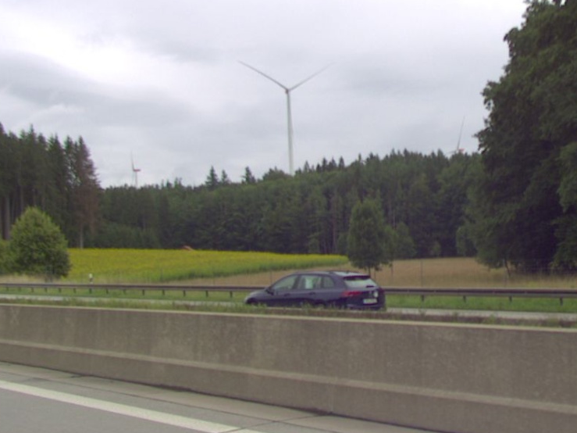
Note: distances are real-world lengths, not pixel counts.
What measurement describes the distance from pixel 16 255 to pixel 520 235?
49296 millimetres

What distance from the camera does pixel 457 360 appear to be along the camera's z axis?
22.9 feet

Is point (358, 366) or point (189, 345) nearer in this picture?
point (358, 366)

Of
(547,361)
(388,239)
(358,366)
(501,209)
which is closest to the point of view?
(547,361)

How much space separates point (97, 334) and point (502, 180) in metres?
67.3

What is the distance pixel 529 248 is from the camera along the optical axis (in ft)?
228

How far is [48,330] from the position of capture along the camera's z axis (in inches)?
513

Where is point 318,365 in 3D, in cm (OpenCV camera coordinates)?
(33, 155, 831)

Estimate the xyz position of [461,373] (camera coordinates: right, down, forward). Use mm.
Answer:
(1587, 1391, 6943)

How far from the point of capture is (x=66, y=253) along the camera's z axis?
80.9 m

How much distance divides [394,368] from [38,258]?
252 feet

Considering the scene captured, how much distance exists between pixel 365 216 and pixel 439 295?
57.6 metres

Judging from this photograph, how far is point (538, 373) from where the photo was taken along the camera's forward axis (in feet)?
21.0

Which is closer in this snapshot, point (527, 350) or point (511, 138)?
point (527, 350)

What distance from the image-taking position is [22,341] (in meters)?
13.8

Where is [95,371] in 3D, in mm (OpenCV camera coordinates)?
(-2783, 2224, 11690)

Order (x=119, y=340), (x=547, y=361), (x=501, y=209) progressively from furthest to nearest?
(x=501, y=209), (x=119, y=340), (x=547, y=361)

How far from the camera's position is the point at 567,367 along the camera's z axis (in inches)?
243

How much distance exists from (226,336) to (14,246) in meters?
75.7

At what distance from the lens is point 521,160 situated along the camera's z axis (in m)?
64.2

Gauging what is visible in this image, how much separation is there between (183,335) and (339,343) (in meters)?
2.82

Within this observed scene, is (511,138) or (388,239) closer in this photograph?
(511,138)

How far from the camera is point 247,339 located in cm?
936
